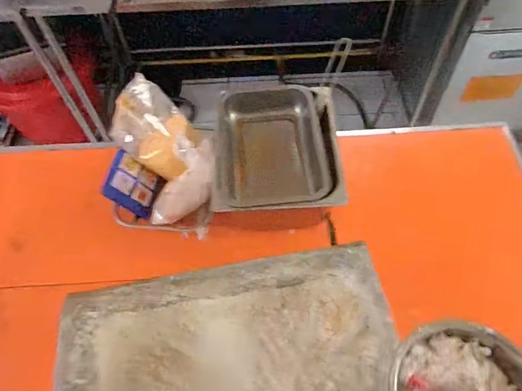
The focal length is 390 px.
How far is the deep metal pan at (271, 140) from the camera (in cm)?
88.3
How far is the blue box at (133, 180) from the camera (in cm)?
86.8
